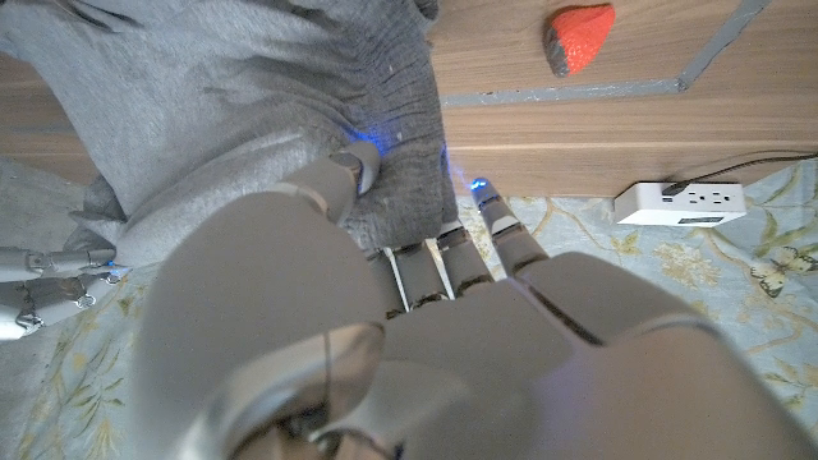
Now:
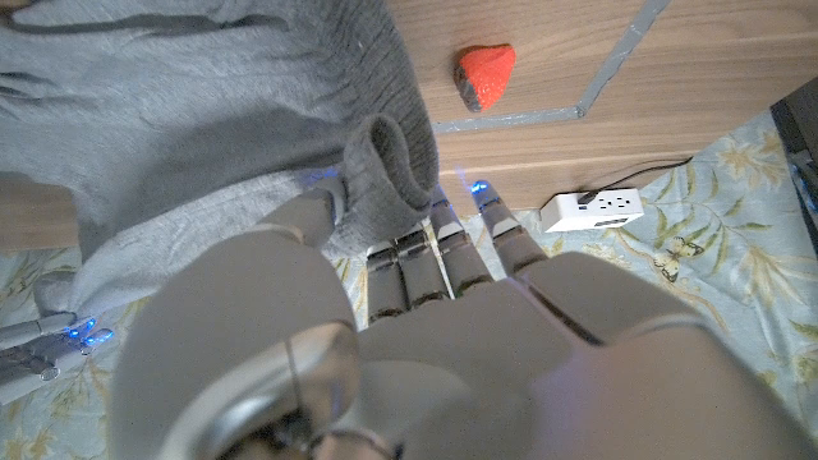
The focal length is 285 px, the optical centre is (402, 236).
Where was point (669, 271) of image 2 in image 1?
[769, 284]
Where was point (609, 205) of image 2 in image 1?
[701, 199]
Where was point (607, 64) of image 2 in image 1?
[727, 27]
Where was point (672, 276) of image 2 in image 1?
[774, 291]
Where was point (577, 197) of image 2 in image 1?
[661, 187]
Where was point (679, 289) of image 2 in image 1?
[780, 306]
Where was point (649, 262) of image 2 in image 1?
[745, 271]
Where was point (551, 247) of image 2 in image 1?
[622, 240]
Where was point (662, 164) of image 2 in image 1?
[782, 155]
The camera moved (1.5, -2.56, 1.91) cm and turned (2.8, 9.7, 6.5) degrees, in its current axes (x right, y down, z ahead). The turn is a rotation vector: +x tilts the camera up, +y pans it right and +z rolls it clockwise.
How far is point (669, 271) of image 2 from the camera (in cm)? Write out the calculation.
Match in image 1: (769, 284)
Lens distortion: small
Without the rotation = (769, 284) rotated by (-2.8, -9.7, -6.5) degrees = (667, 256)
Disparity in y = 256 - 271 = -15 px
Pixels from centre = 256 - 236 = 20 px
Depth = (focal length · move down - pixels from centre · move ahead) / disparity = (285 · (-2.56) - 20 · 1.91) / (-15) = (-729.6 - 38.2) / (-15) = -767.8 / (-15) = 51.2 cm
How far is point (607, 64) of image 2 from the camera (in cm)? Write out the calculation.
Match in image 1: (727, 27)
Lens distortion: small, but non-square pixels can throw off triangulation
Depth ≈ 25.7 cm
